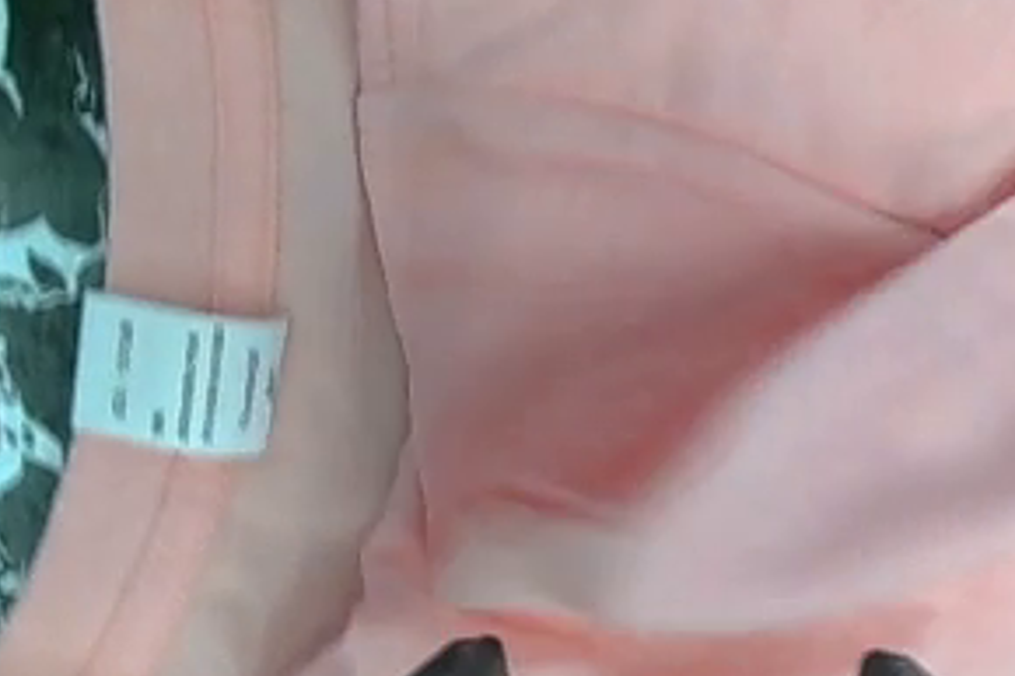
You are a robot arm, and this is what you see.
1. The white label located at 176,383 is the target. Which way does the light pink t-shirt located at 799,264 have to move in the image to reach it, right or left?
left
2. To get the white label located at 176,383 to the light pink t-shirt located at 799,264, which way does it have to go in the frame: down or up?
up
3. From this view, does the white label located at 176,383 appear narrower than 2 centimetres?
no
